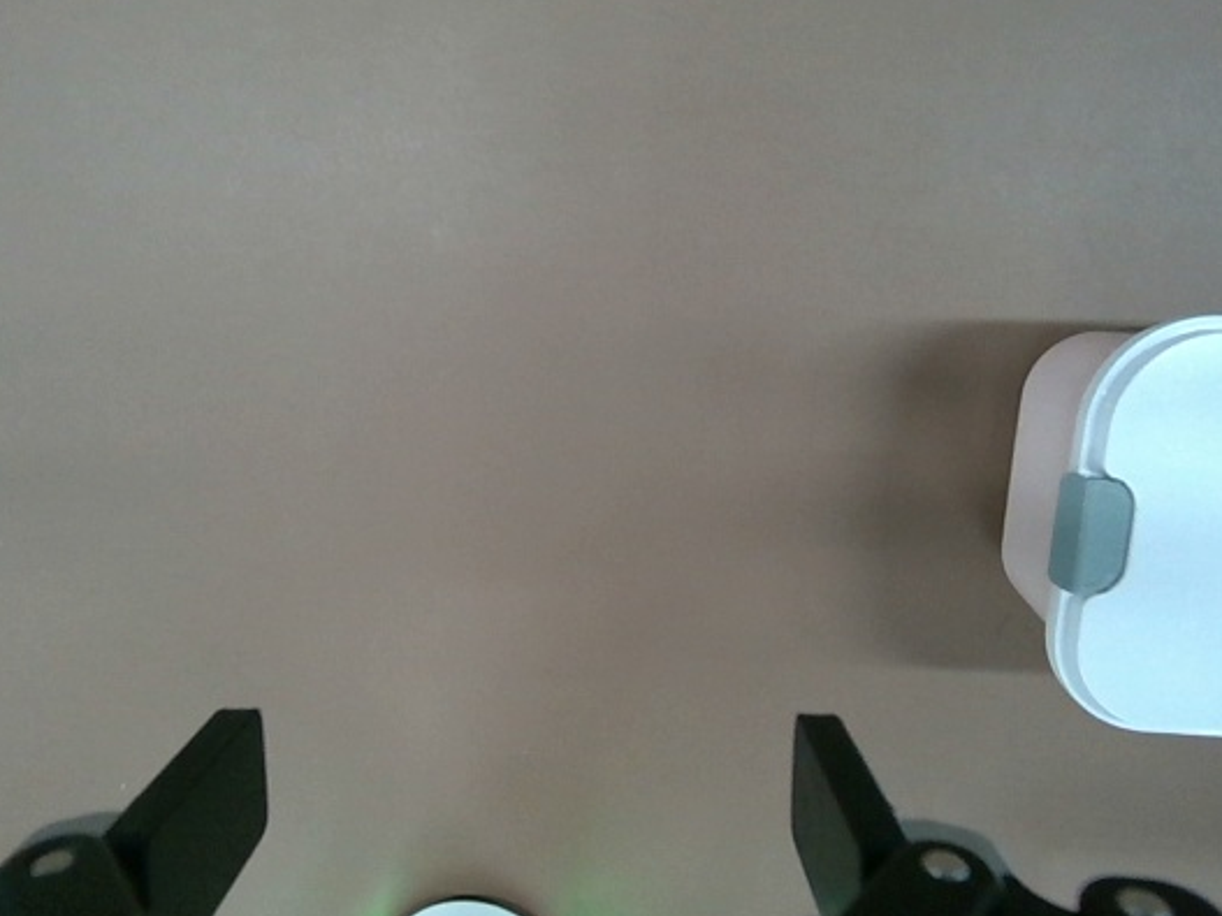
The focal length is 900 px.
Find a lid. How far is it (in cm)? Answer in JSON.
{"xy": [1183, 622], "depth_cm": 49.3}
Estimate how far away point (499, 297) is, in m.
0.63
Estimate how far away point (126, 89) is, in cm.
60.9
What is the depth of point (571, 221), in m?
0.61
